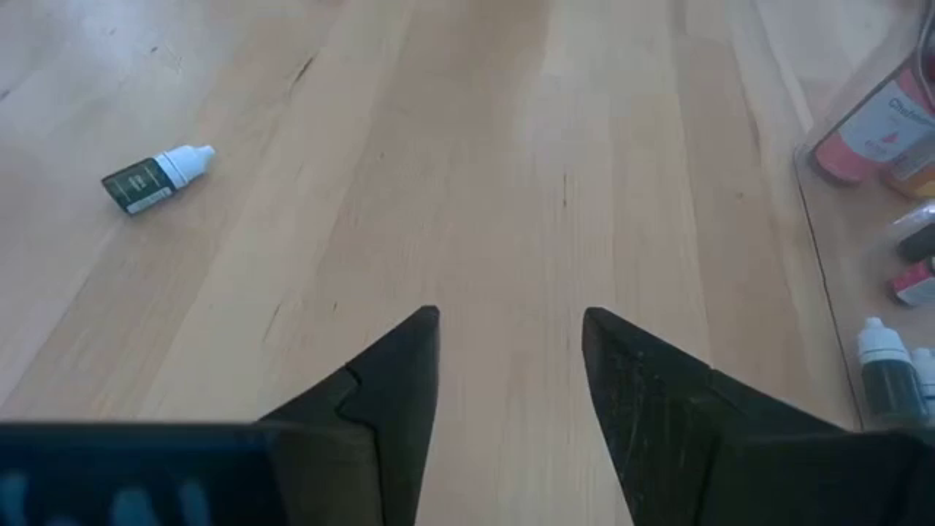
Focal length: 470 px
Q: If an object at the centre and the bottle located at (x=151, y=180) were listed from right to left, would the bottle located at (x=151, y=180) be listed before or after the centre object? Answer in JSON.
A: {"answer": "after"}
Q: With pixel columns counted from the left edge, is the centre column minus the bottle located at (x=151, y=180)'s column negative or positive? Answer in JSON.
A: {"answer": "positive"}
